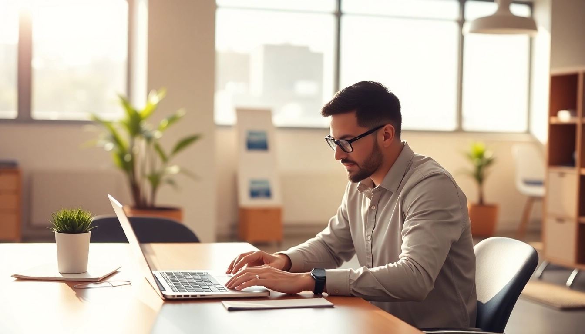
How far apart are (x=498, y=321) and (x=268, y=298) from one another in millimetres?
675

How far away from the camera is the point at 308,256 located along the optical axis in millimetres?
2125

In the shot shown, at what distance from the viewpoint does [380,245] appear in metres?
1.99

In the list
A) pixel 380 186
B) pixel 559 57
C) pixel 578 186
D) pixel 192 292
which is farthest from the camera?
pixel 559 57

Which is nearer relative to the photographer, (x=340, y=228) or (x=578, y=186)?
(x=340, y=228)

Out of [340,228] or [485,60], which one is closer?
[340,228]

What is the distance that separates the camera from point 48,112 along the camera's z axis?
22.2 ft

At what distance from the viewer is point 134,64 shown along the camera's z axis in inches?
272

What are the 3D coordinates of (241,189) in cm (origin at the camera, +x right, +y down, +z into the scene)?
(-54, 24, 671)

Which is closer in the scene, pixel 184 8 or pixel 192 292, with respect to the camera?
pixel 192 292

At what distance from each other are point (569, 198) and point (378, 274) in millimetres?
3974

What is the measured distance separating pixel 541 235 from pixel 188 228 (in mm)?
6320

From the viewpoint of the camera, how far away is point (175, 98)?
243 inches

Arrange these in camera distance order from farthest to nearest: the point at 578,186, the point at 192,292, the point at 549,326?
the point at 578,186 > the point at 549,326 > the point at 192,292

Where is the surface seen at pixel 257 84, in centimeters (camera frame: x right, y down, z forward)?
(-41, -97, 746)

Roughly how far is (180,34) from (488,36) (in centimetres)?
413

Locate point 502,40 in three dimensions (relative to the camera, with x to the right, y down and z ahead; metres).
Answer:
(2.75, -1.66, 8.36)

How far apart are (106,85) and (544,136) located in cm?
542

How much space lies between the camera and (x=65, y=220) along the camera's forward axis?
1.78 meters

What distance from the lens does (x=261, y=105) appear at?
294 inches

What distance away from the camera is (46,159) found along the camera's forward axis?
21.7 ft

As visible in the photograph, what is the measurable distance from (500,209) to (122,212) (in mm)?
7326

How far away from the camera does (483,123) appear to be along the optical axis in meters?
8.38
